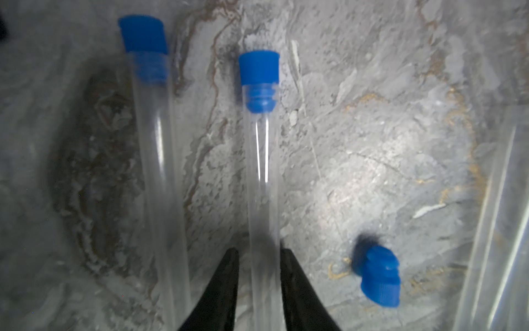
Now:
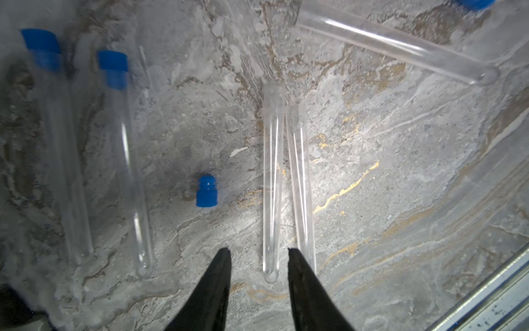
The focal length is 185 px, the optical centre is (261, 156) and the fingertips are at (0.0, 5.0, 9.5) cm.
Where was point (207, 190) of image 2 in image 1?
[386, 277]
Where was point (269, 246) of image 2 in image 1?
out of view
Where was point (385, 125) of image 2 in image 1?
out of view
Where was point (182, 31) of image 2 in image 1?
[368, 13]
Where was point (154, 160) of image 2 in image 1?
[293, 220]
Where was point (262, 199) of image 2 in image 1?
[453, 281]
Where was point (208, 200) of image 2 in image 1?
[389, 296]
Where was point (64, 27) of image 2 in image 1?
[174, 13]
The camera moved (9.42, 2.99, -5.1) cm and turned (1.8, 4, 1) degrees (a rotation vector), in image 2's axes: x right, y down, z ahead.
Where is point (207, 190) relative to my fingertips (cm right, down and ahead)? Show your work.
Same point in image 1: (386, 277)
Lens distortion: small
With the camera's turn undone = (386, 277) rotated by (-1.8, -4, -1) degrees = (372, 278)
Parallax in x = 372 − 207 = 165 px
Pixels from centre = 372 − 261 = 111 px
Depth = (focal length × move right − pixels from centre × move ahead) / parallax = (185 × 9.42 − 111 × (-5.1)) / 165 = (1742.7 − (-566.1)) / 165 = 2308.8 / 165 = 14.0 cm
Right of the camera ≈ -4.0 cm
Down from the camera ≈ 2.4 cm
Offset = (right, down, depth) − fingertips = (-4.0, 2.4, 14.0) − (0.0, 5.0, 9.5) = (-4.0, -2.6, 4.5) cm
Is that point where the fingertips would close? no
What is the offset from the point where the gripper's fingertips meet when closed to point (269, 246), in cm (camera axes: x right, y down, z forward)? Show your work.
Same point in image 1: out of view, so can't triangulate
Estimated depth ≈ 16.0 cm
Right of the camera ≈ 0.7 cm
Down from the camera ≈ 7.3 cm
Offset = (right, down, depth) − fingertips = (0.7, 7.3, 16.0) − (0.0, 5.0, 9.5) = (0.7, 2.3, 6.5) cm
Is that point where the fingertips would close? no
